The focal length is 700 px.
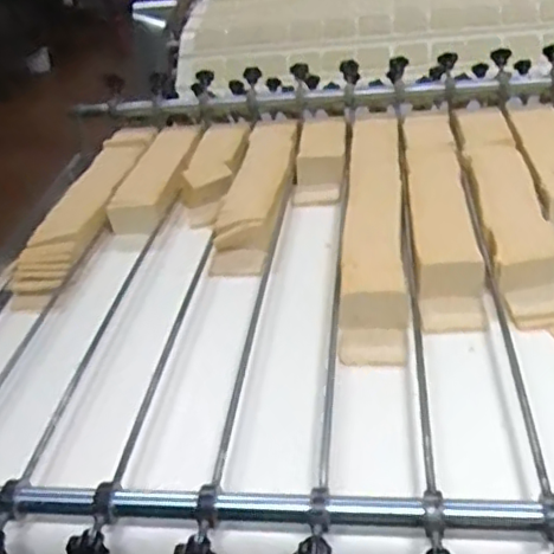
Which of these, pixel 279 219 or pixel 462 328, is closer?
pixel 462 328

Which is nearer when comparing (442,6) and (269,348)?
(269,348)

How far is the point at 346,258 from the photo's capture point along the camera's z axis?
0.900m

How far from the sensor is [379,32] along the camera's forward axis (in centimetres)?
171.9

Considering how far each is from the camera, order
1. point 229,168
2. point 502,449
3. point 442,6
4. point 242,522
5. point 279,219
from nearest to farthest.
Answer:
point 242,522
point 502,449
point 279,219
point 229,168
point 442,6

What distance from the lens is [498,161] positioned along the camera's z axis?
3.436 ft

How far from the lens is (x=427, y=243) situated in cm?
89.0

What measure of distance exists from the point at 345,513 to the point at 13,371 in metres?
0.452

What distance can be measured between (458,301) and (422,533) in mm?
330

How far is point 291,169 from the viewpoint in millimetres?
1140

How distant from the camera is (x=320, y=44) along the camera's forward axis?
1766 millimetres

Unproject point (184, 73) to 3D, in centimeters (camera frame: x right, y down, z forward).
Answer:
(-25.0, -54.6, 187.3)

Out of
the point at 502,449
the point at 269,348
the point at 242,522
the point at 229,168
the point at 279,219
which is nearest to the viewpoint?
the point at 242,522

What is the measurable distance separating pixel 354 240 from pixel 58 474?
46.4 centimetres

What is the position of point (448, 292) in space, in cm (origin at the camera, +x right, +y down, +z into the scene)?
(20.8, 1.9, 86.1)

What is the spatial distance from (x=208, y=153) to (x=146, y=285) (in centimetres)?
33.6

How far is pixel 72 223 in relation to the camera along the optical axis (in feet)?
3.565

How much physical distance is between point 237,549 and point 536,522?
25.4 cm

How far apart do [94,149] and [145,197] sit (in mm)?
298

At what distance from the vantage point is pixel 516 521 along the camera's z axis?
1.876 ft

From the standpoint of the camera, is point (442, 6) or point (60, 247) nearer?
point (60, 247)

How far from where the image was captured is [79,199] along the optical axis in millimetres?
1148

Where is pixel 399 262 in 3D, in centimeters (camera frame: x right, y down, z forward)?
(15.4, -1.9, 88.8)
